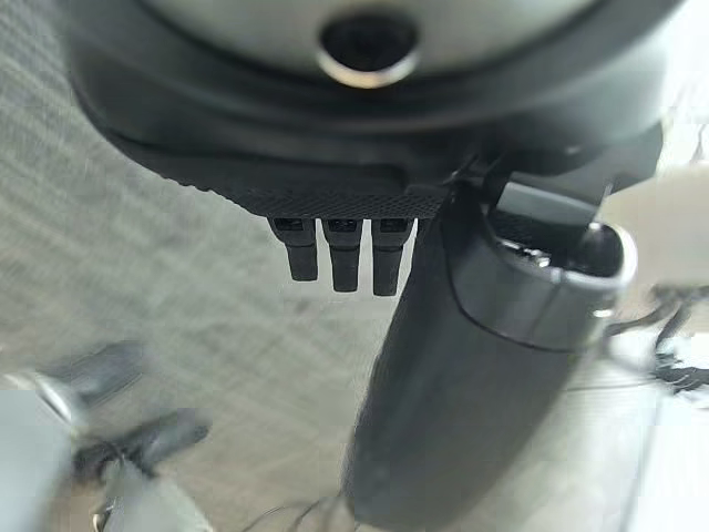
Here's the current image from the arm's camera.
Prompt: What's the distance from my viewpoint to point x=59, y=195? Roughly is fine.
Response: 19 inches or so.

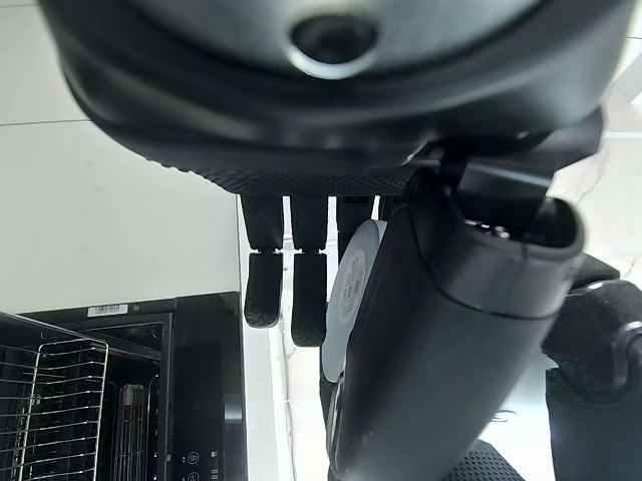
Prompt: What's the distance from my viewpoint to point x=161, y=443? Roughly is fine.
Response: 17 inches or so.

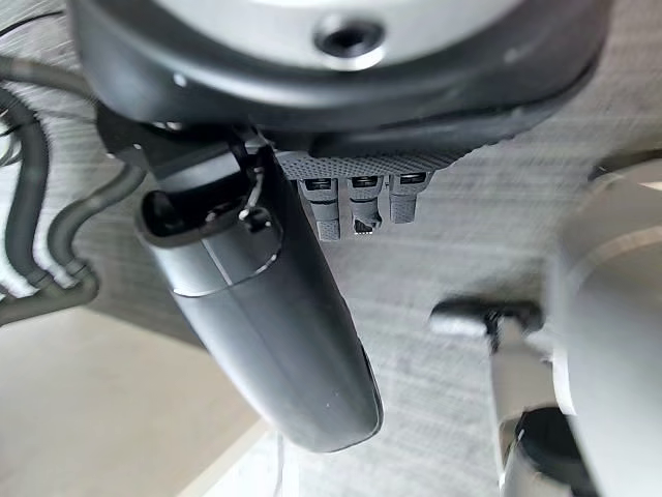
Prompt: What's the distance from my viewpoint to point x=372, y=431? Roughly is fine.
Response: 4 inches or so.

